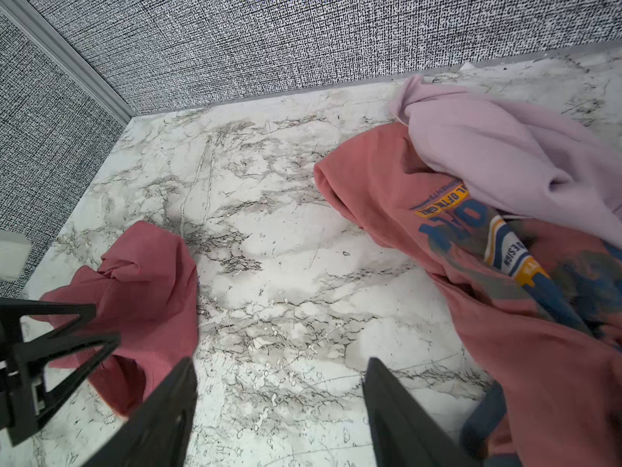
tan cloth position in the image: not found
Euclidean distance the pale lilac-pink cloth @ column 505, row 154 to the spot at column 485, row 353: 4.9 inches
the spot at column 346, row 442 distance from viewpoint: 9.7 inches
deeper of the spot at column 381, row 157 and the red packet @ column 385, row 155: not visible
